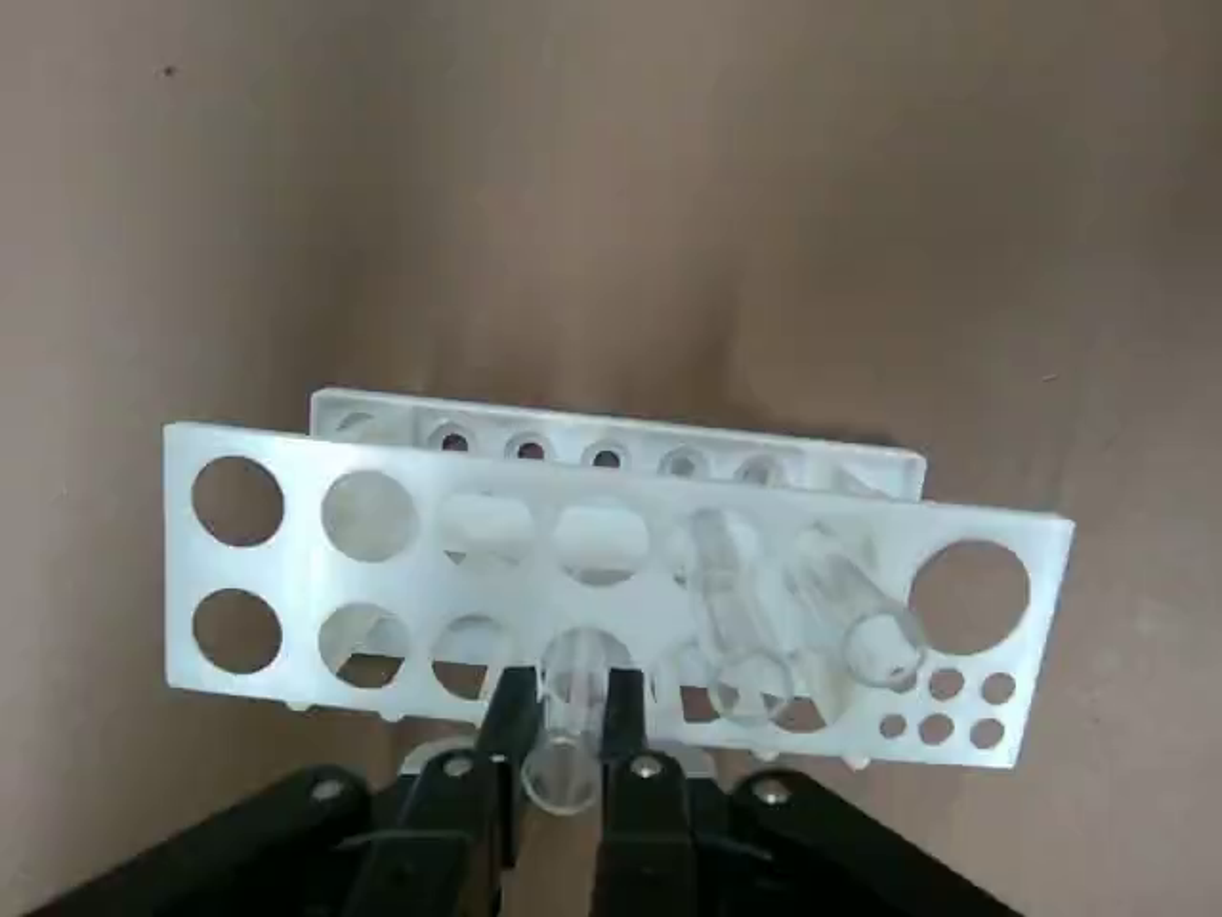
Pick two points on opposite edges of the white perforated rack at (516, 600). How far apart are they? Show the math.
Actual size ≈ 21.9 cm
Edges: (167, 559), (1041, 647)
Apparent size = √((1041 − 167)² + (647 − 559)²) = 878 px
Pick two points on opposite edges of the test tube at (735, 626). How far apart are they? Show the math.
Actual size ≈ 5.4 cm
Edges: (707, 510), (760, 723)
Apparent size = √((760 − 707)² + (723 − 510)²) = 219 px
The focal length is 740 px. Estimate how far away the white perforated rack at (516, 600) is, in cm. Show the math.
Distance = focal length × actual size / apparent size = 740 × 21.9 / 878 = 18.5 cm
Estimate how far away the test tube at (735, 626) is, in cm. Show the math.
Distance = focal length × actual size / apparent size = 740 × 5.4 / 219 = 18.2 cm
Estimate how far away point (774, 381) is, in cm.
26.6
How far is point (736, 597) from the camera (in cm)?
17.3
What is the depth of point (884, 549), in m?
0.178
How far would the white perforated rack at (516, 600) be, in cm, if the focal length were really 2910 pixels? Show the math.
Distance = focal length × actual size / apparent size = 2910 × 21.9 / 878 = 72.6 cm
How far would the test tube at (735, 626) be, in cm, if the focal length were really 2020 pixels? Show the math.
Distance = focal length × actual size / apparent size = 2020 × 5.4 / 219 = 49.8 cm
